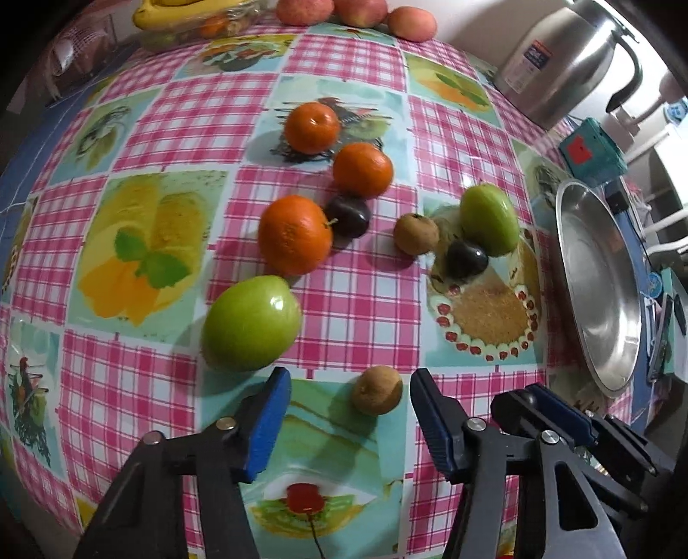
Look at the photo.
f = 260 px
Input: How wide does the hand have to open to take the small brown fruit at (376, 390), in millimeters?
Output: My estimate is 24 millimeters.
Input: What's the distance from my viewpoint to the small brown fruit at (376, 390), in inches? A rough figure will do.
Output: Its depth is about 5 inches.
